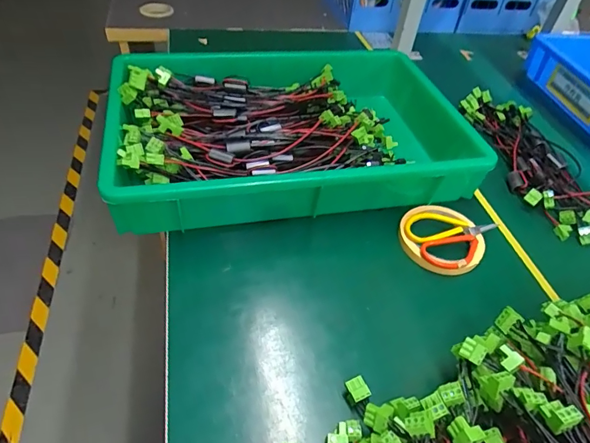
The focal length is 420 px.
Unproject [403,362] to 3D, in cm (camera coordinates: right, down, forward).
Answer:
(10.2, 13.2, 38.8)

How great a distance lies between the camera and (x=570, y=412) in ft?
0.876

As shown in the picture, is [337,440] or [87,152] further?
[87,152]

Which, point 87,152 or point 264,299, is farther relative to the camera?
point 87,152

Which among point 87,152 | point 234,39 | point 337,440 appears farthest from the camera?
point 87,152

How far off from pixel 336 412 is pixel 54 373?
1.528 meters

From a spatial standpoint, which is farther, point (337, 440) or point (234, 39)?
point (234, 39)

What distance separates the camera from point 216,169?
1.568ft

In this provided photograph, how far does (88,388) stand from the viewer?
1541mm

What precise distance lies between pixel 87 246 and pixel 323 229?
4.505 feet

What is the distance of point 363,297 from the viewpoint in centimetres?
42.4

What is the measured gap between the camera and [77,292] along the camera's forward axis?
1.490 meters

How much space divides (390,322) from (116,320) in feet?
4.554

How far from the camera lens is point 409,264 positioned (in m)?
0.466

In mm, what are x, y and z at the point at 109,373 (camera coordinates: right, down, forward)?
(-693, 566, 1550)

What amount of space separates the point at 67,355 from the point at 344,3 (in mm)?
1476

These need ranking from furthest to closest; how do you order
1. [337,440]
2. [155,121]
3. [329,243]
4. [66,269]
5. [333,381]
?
[66,269] → [155,121] → [329,243] → [333,381] → [337,440]

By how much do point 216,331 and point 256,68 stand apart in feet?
1.483

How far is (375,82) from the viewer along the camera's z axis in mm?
700

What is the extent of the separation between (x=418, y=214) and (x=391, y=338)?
165mm

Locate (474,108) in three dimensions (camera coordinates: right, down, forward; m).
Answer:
(0.302, -0.190, 0.697)

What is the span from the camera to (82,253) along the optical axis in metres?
1.503

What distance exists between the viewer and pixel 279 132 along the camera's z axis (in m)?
0.521
